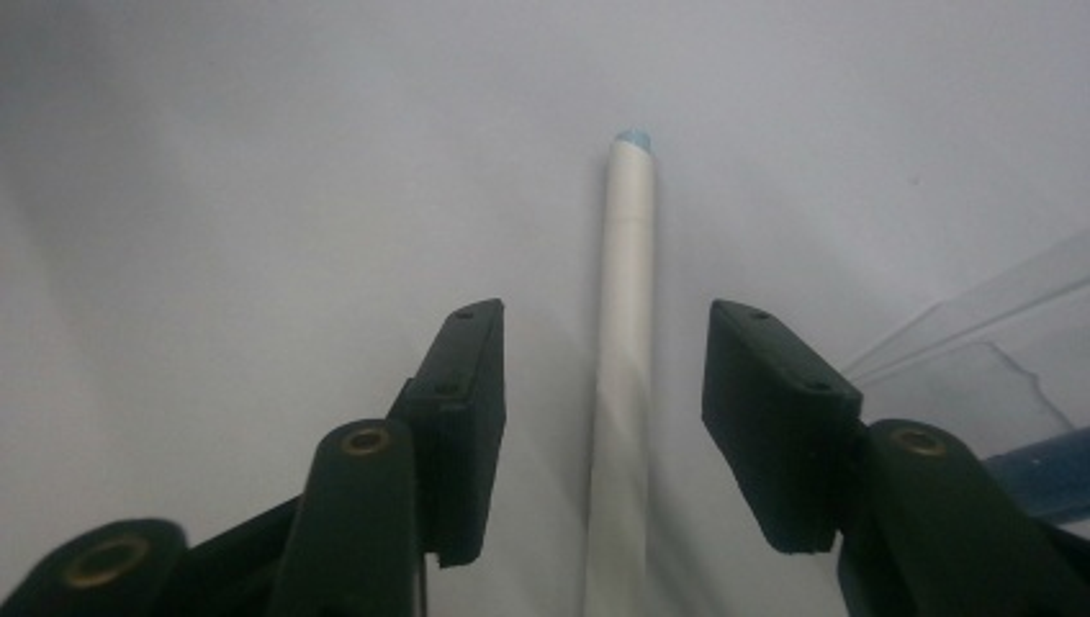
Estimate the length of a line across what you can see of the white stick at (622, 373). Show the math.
Physical span ≈ 1.2 cm
Edge pixels: (598, 373), (649, 375)
Apparent span = √((649 - 598)² + (375 - 373)²) = 51 px
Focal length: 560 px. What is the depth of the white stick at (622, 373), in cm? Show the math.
Depth = focal length · physical span / apparent span = 560 · 1.2 / 51 = 13.2 cm
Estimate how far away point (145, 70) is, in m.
0.167
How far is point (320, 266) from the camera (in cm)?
14.6
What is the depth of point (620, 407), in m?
0.131
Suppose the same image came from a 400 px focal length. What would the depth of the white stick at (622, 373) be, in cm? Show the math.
Depth = focal length · physical span / apparent span = 400 · 1.2 / 51 = 9.4 cm
